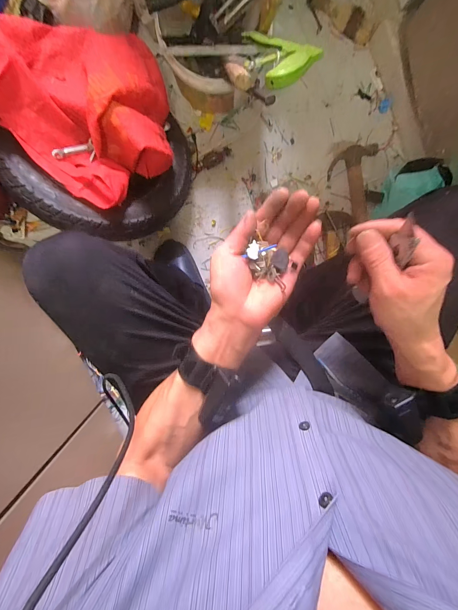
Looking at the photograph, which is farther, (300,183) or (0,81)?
(300,183)

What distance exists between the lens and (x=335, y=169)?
0.722m

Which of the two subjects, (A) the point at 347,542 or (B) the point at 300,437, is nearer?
(A) the point at 347,542

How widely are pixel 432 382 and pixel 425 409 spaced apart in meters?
0.038

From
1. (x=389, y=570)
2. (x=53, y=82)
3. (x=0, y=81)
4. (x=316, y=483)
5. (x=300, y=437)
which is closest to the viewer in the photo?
(x=389, y=570)

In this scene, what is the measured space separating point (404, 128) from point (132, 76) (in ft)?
2.195

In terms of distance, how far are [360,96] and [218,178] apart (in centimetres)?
42.0

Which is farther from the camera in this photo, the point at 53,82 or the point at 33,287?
the point at 53,82

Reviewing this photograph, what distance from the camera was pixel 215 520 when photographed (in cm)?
19.9

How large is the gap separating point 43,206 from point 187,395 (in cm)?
45.8

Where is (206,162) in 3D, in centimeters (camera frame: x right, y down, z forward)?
(-5.9, -37.7, 70.3)

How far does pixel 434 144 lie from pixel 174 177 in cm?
58.9

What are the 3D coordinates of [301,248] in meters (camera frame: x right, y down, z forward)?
(0.081, -0.064, 0.301)

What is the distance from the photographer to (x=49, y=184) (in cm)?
50.1

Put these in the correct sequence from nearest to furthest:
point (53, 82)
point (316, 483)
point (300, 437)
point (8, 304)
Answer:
point (316, 483) → point (300, 437) → point (53, 82) → point (8, 304)

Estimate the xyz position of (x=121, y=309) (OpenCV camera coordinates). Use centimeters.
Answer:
(-13.1, 0.6, 32.5)

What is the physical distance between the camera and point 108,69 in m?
0.455

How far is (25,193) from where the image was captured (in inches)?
19.15

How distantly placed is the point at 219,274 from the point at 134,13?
723 mm

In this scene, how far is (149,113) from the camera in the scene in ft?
1.797

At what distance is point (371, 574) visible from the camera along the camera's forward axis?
5.93 inches

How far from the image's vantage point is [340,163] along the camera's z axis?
0.716 m

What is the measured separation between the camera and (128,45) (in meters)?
0.496
